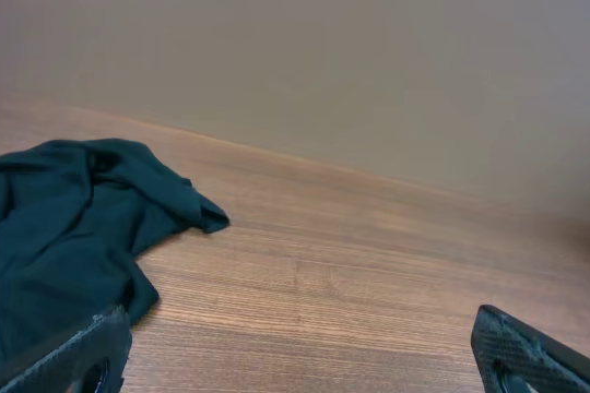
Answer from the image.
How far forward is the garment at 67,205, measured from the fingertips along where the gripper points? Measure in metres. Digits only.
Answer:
0.22
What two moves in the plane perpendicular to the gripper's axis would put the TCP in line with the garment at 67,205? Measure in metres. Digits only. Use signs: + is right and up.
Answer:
-0.22, -0.08
